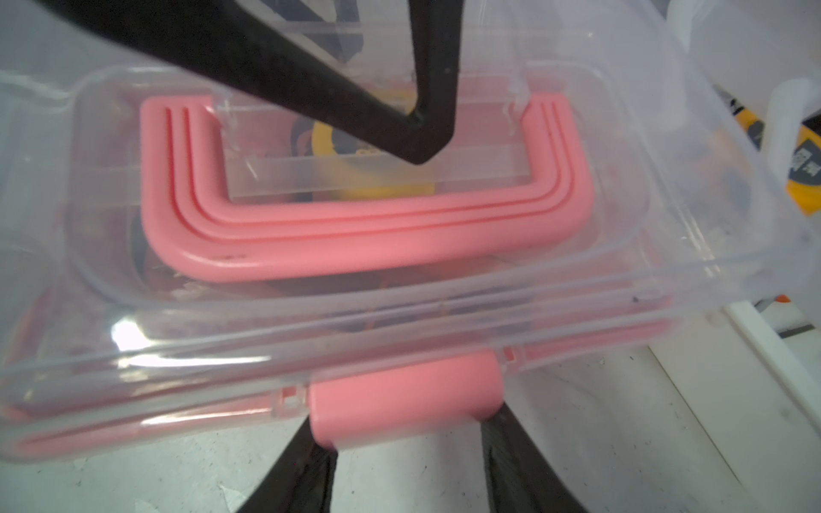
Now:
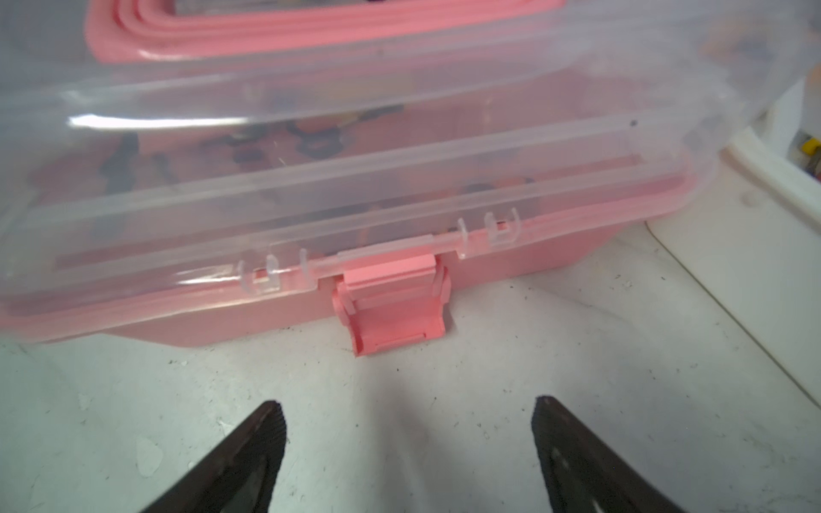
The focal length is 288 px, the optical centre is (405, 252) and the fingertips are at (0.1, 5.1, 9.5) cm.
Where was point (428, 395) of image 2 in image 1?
[419, 463]
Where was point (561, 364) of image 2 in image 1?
[538, 436]
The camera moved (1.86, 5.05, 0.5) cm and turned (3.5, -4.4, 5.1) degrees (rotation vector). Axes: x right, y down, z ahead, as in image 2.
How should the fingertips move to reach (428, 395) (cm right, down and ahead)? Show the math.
Same point in image 1: (419, 463)
Lens distortion: small
Without the rotation = (419, 463) rotated by (-3.5, 4.4, -5.1) degrees = (463, 490)
Parallax in y = 490 − 395 = 95 px
Pixels from centre = 490 − 252 = 238 px
Depth = (focal length × move down − pixels from centre × move ahead) ÷ parallax = (288 × 5.05 − 238 × 0.5) ÷ 95 = (1454.4 − 119) ÷ 95 = 1335.4 ÷ 95 = 14.1 cm
Right of the camera ≈ 1.1 cm
Down from the camera ≈ 6.5 cm
From the fingertips = (right, down, depth) − fingertips = (1.1, 6.5, 14.1) − (0.1, 5.1, 9.5) = (1.0, 1.4, 4.6) cm
If I closed now, would that point be between the fingertips? no
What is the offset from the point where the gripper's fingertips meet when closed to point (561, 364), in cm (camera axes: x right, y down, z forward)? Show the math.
Same point in image 1: (538, 436)
Lens distortion: small
Without the rotation = (538, 436) rotated by (-3.5, 4.4, -5.1) degrees = (591, 456)
Parallax in y = 456 − 364 = 92 px
Pixels from centre = 456 − 252 = 204 px
Depth = (focal length × move down − pixels from centre × move ahead) ÷ parallax = (288 × 5.05 − 204 × 0.5) ÷ 92 = (1454.4 − 102) ÷ 92 = 1352.4 ÷ 92 = 14.7 cm
Right of the camera ≈ 8.0 cm
Down from the camera ≈ 5.3 cm
From the fingertips = (right, down, depth) − fingertips = (8.0, 5.3, 14.7) − (0.1, 5.1, 9.5) = (7.9, 0.2, 5.2) cm
If I closed now, would that point be between the fingertips? no
